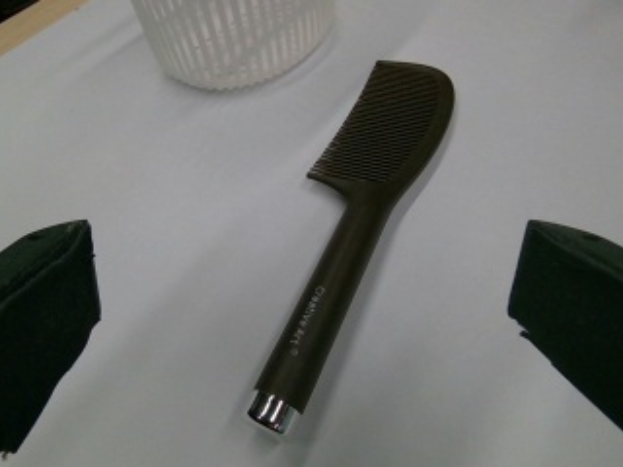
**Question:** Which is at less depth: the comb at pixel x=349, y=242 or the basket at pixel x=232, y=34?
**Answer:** The comb

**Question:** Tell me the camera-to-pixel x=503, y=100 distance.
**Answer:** 23.6 centimetres

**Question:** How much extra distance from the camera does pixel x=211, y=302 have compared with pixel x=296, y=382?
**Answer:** 3.2 centimetres

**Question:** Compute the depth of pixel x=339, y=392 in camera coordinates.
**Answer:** 15.1 centimetres

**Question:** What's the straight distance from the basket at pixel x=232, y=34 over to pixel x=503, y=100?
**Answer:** 14.9 centimetres

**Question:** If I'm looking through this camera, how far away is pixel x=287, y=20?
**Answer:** 23.3 centimetres

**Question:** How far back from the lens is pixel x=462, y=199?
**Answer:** 19.9 centimetres

